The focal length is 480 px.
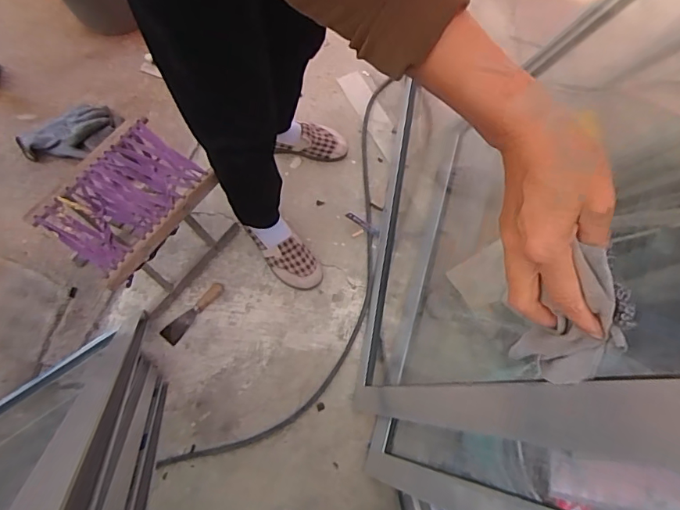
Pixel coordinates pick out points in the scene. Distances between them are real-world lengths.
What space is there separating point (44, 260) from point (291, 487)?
770mm

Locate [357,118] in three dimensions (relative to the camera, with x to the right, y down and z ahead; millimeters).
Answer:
(48, -370, 1295)

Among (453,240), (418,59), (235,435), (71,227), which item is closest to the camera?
(418,59)

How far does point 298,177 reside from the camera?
4.015ft

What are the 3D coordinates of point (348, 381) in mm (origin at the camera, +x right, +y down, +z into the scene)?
(20, 284, 1073)

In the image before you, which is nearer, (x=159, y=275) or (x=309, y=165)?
(x=159, y=275)

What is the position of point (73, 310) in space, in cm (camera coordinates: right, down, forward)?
(-60.4, 12.5, 107.8)

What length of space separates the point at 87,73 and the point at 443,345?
1.20m

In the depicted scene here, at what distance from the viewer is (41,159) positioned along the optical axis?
3.854 feet

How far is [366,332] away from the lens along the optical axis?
1100 millimetres

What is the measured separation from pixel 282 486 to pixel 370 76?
1.06 meters

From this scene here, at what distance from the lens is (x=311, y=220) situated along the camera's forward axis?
1.19 m

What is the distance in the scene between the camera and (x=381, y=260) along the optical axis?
1.14 m

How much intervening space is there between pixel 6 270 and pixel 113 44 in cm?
68.8

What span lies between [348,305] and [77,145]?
2.554 ft

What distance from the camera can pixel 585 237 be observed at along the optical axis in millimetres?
330

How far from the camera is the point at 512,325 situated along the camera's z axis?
1.12 m

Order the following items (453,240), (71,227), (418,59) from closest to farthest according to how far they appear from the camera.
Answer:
(418,59) → (71,227) → (453,240)

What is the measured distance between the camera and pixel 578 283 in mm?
326

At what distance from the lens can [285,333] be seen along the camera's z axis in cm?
109.6

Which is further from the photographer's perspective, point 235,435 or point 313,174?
point 313,174

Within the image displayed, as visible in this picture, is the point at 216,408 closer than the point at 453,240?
Yes

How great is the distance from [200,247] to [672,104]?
1.47m
